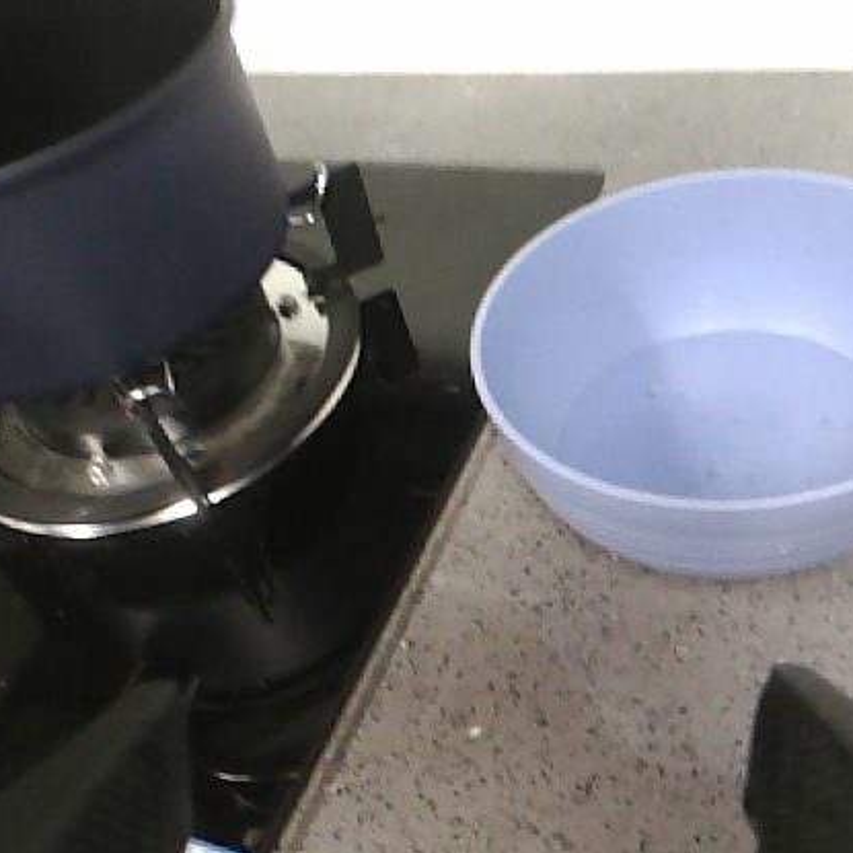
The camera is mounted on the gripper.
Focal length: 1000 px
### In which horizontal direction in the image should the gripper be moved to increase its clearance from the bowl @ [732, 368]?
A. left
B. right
A

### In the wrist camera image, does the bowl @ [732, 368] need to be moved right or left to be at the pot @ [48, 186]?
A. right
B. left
B

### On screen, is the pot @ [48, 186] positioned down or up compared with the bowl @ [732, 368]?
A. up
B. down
A

